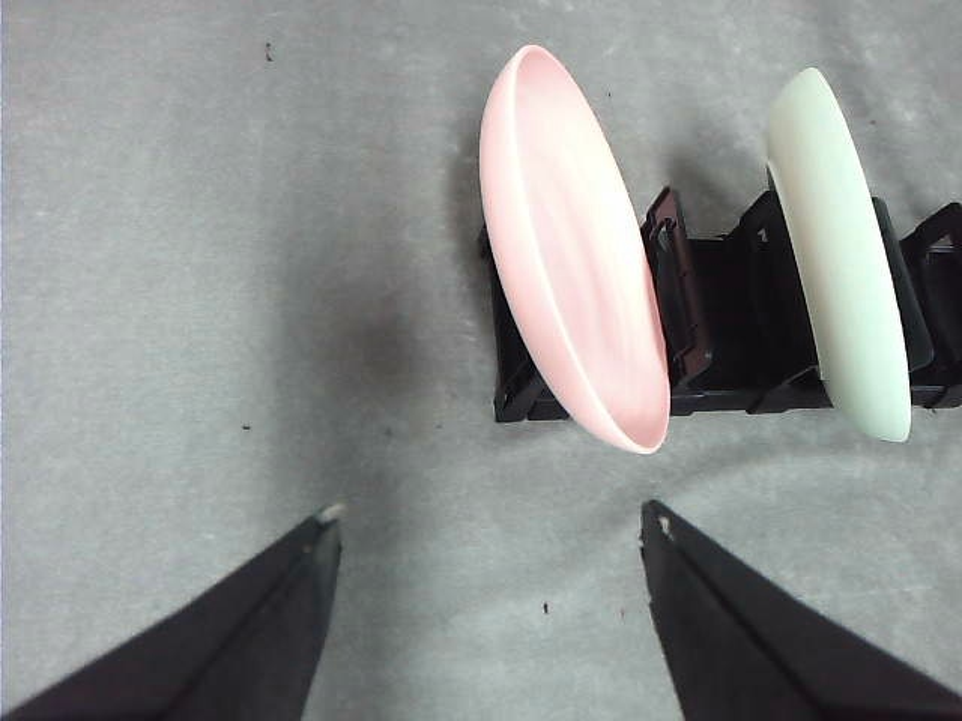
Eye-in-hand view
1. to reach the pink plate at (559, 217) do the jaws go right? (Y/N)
Y
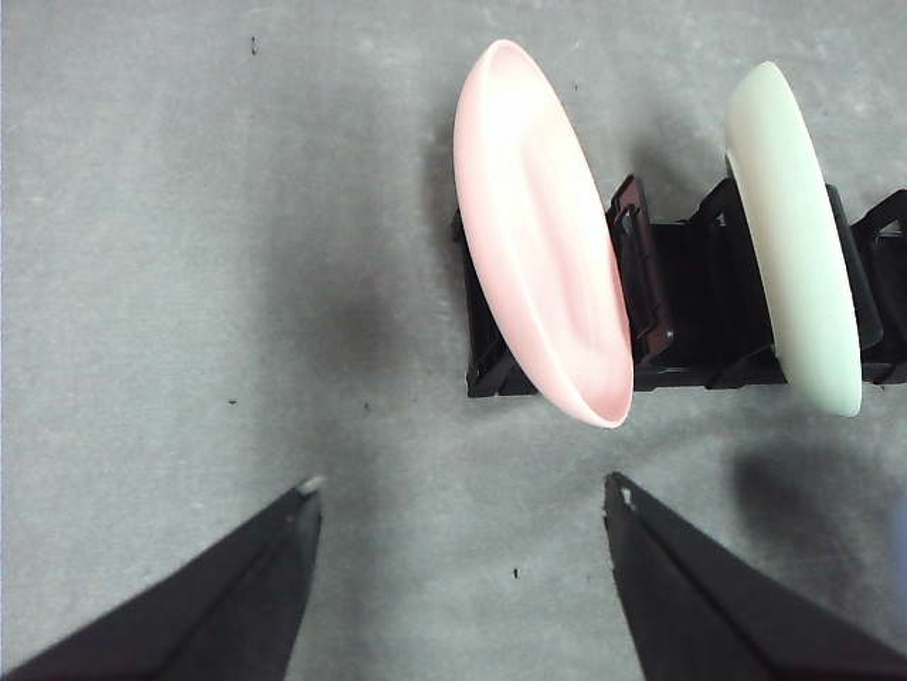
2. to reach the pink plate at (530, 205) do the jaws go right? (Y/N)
Y
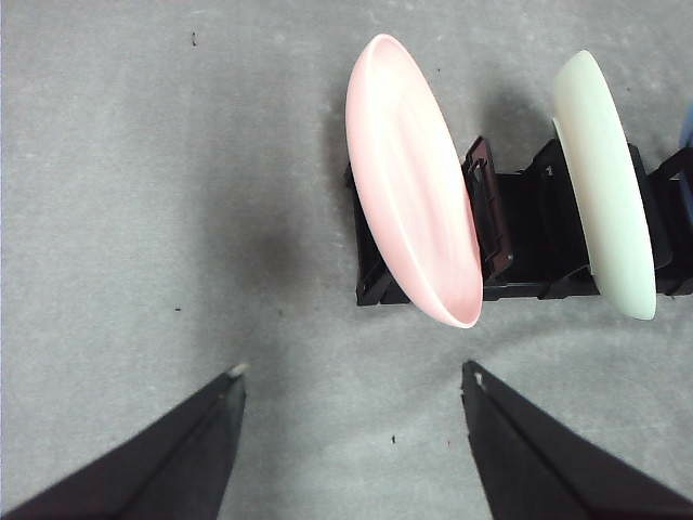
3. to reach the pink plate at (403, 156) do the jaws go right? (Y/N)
Y
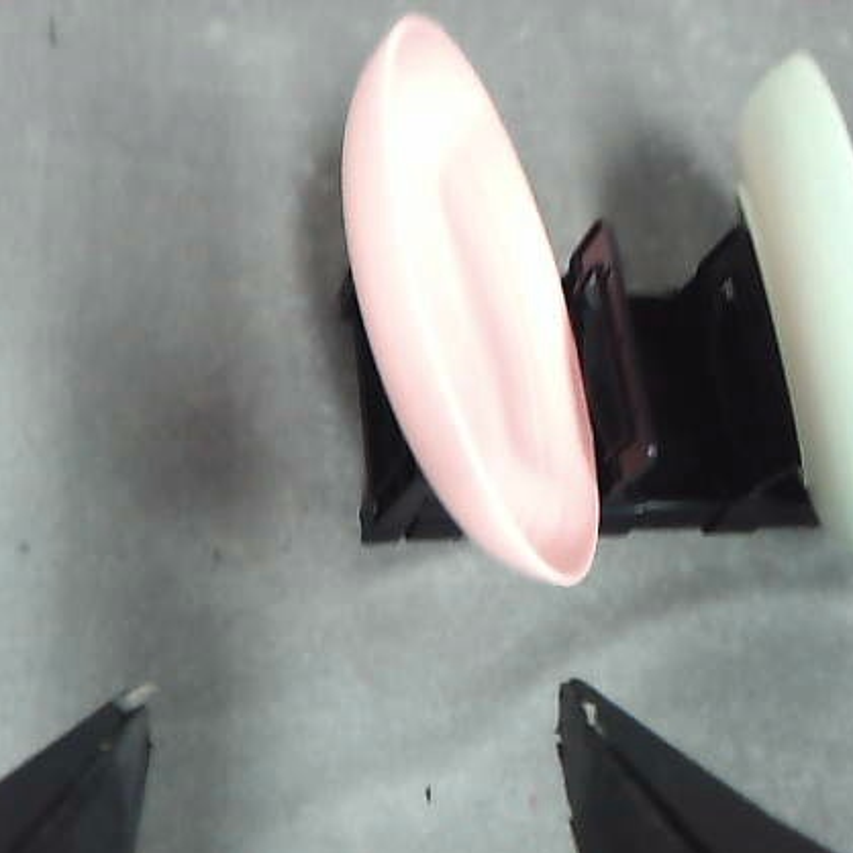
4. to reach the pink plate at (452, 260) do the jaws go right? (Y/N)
Y
